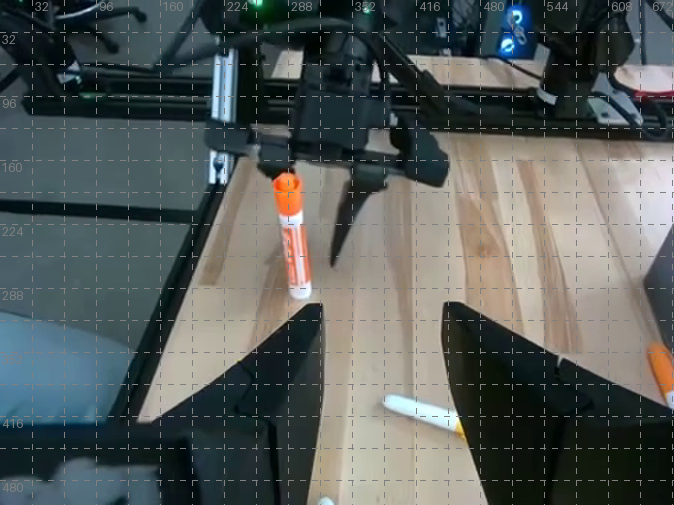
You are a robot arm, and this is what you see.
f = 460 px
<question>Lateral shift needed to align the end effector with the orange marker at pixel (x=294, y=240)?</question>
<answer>49 mm to the left.</answer>
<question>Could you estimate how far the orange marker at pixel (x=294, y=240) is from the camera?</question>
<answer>321 mm.</answer>
